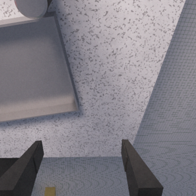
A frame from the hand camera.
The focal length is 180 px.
distance pixel (105,152) to the tray at (22,70) - 51.3 cm
depth reading for the tray at (22,70) - 51.0 cm
depth margin pixel (151,144) over pixel (105,152) - 150.3 cm
pixel (54,1) to pixel (30,97) dist - 30.0 cm
